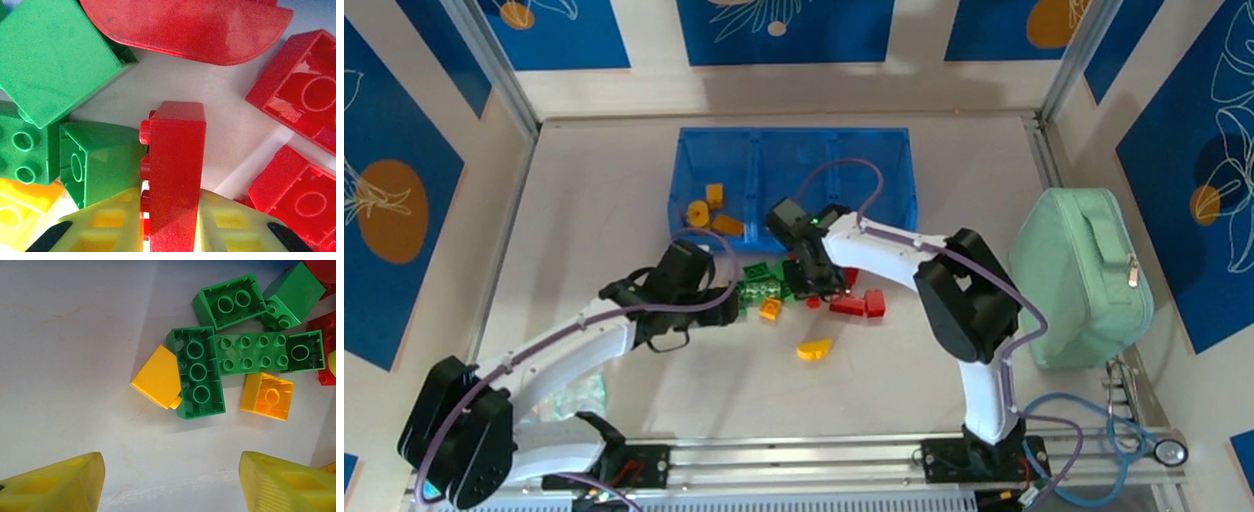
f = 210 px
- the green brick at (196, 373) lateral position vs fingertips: right by 1.9cm
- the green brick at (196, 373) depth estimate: 15.1cm
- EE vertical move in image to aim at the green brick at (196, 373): up
